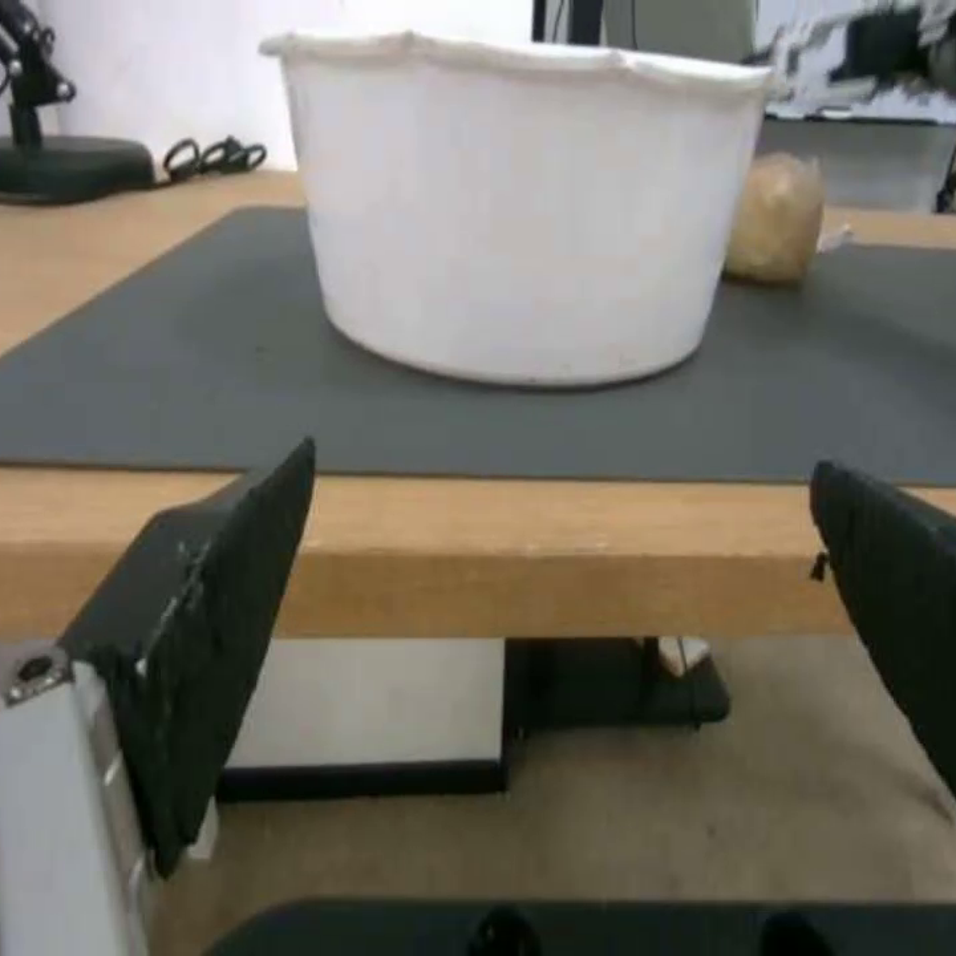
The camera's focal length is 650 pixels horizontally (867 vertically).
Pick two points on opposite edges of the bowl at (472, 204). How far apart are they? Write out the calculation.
True size ≈ 18.9 cm
Edges: (302, 181), (728, 240)
Size in the image = √((728 - 302)² + (240 - 181)²) = 430 px
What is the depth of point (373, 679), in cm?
105.2
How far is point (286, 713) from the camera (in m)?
1.059
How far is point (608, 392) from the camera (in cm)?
29.1
